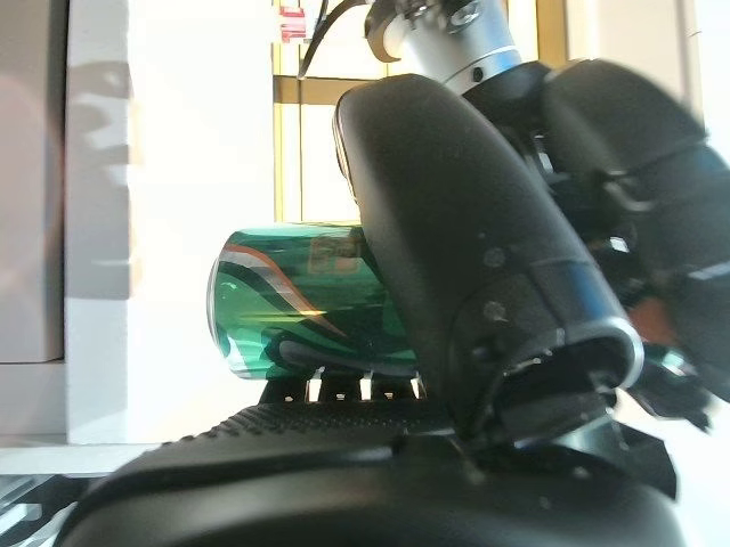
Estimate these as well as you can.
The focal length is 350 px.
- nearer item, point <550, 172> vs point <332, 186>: point <550, 172>
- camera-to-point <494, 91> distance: 6 inches
